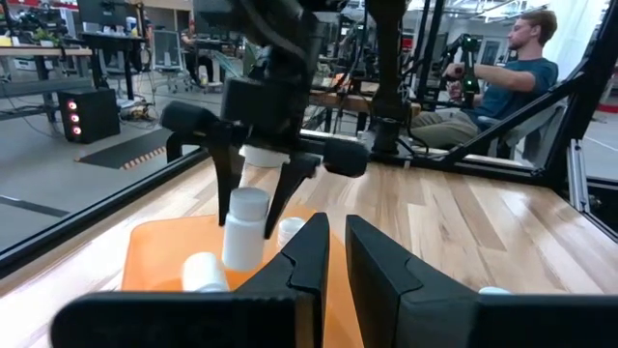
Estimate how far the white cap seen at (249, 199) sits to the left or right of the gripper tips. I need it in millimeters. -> 63 mm to the left.
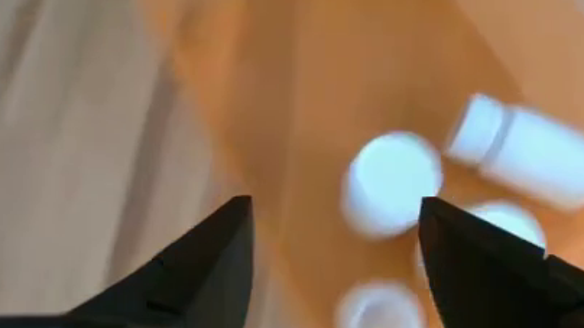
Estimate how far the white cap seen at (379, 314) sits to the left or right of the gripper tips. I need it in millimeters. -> 23 mm to the right.
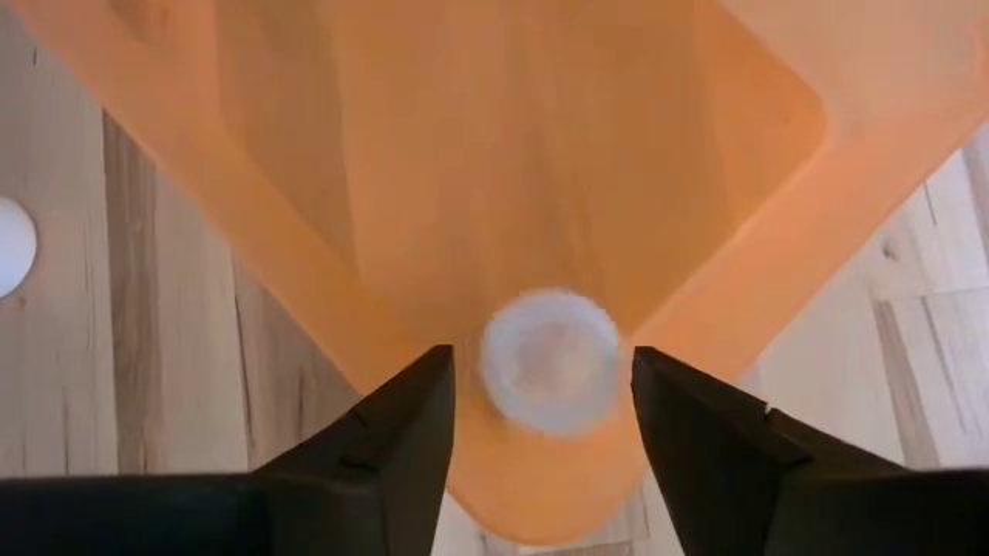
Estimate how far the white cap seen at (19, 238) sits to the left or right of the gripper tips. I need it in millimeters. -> 180 mm to the left.
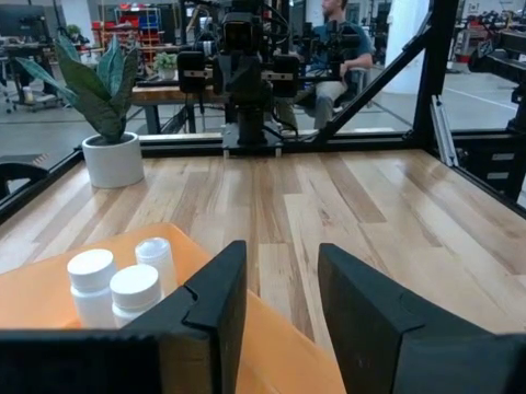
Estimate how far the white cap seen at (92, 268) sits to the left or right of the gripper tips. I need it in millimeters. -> 133 mm to the left.
